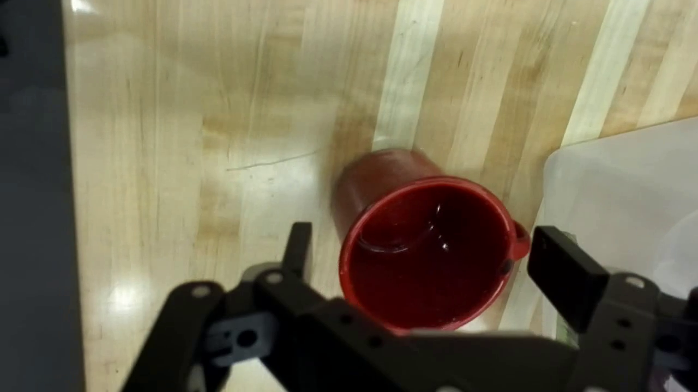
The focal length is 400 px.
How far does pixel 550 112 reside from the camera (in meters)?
0.27

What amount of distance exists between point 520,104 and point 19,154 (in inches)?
52.66

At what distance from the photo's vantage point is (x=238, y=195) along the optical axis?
0.836ft

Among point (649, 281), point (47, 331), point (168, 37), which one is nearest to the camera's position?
point (649, 281)

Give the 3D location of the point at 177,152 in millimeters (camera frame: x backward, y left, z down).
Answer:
(-240, 103, -26)

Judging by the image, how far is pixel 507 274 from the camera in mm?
218

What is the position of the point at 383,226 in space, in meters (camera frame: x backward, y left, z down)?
(-0.278, -0.023, 0.021)

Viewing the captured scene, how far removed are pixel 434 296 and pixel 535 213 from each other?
113 millimetres

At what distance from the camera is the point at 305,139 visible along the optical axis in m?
0.25

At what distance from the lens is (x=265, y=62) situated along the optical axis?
0.23 metres

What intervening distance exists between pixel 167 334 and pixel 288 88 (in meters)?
0.17

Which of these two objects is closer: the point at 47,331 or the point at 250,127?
the point at 250,127

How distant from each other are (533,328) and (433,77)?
22.8 centimetres

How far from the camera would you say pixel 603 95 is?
0.879ft

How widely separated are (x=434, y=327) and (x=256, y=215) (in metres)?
0.13

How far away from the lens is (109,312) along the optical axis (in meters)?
0.27

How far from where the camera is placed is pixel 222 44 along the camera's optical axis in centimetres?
22.3

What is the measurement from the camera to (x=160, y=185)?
0.805 ft

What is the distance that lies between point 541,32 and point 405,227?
0.15 meters

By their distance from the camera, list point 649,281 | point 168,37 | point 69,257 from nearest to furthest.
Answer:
point 649,281 < point 168,37 < point 69,257

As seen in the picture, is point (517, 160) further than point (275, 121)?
Yes

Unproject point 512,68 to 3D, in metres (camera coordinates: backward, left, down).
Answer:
(-0.253, -0.103, -0.081)

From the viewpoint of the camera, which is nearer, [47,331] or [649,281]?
[649,281]
